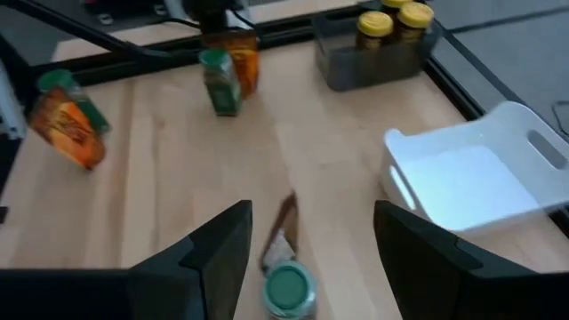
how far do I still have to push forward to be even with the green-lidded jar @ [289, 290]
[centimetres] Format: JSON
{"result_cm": 8.3}
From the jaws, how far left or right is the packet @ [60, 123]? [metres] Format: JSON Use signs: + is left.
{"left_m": 0.321}
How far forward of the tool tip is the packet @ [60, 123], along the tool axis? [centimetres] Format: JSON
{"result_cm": 28.8}
